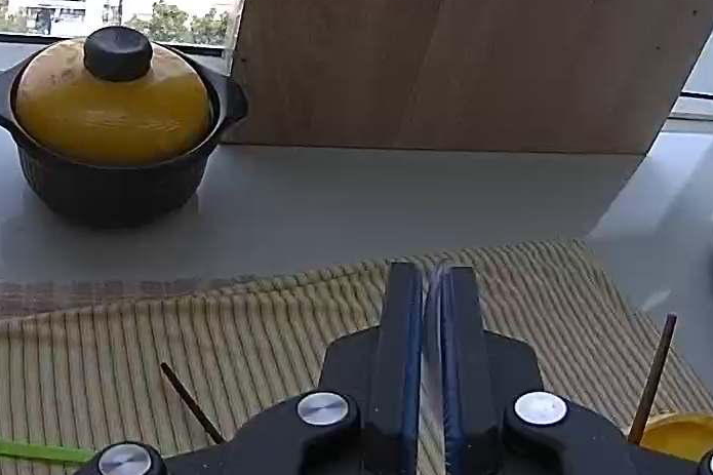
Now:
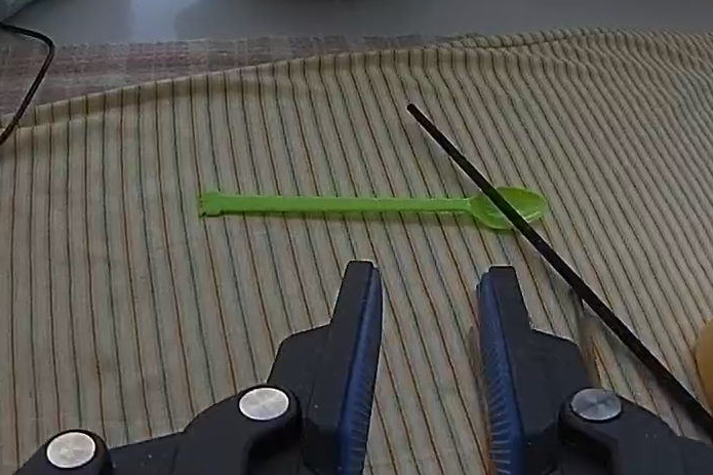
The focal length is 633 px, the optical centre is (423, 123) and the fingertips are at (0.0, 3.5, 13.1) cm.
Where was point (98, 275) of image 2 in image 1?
out of view
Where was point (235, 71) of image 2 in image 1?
[17, 320]
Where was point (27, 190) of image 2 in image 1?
out of view
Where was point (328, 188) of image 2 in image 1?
[87, 439]
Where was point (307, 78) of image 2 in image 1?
[80, 329]
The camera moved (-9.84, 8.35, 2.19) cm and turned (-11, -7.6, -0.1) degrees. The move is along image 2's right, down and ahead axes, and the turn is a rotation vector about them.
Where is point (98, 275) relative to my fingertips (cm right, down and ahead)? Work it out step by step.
In image 1: out of view, so can't triangulate
Depth ≈ 24.4 cm
Right of the camera ≈ -14.2 cm
Down from the camera ≈ 6.6 cm
Offset = (right, down, depth) - fingertips = (-14.2, 6.6, 24.4) - (0.0, 3.5, 13.1) = (-14.2, 3.1, 11.3) cm
Would the fingertips close on that exact spot? no
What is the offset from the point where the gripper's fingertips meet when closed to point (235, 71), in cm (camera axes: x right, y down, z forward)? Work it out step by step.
In image 1: (17, 320)
Lens distortion: too large to triangulate
Depth ≈ 33.7 cm
Right of the camera ≈ -10.4 cm
Down from the camera ≈ -2.9 cm
Offset = (right, down, depth) - fingertips = (-10.4, -2.9, 33.7) - (0.0, 3.5, 13.1) = (-10.4, -6.4, 20.6) cm
Would the fingertips close on that exact spot? no
